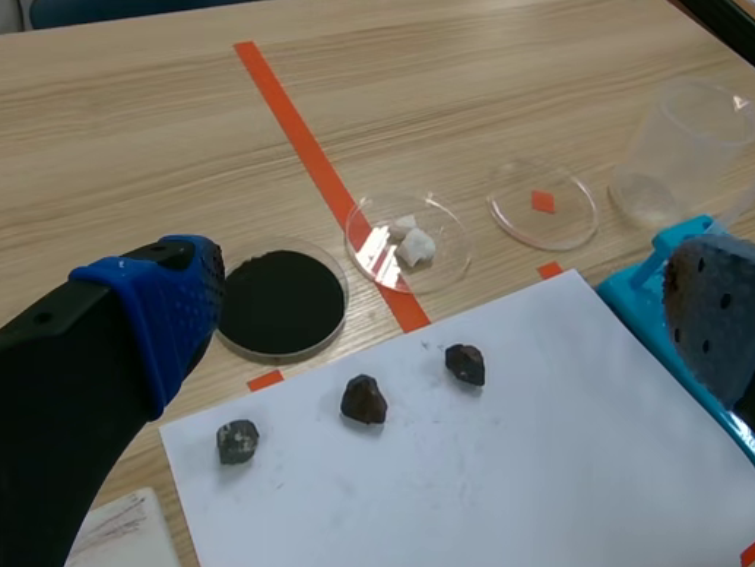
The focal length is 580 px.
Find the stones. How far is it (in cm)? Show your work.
Pixel: (364, 402)
Opposite edges: (360, 423), (371, 378)
Apparent size = sqrt((371 - 360)^2 + (423 - 378)^2) = 46 px
Real size: about 2.6 cm
Distance from the camera = focal length * real size / apparent size = 580 * 2.6 / 46 = 32.8 cm
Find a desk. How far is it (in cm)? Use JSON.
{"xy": [101, 126], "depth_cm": 43.5}
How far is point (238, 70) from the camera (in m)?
0.501
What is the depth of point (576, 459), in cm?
33.6
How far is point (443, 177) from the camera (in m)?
0.463
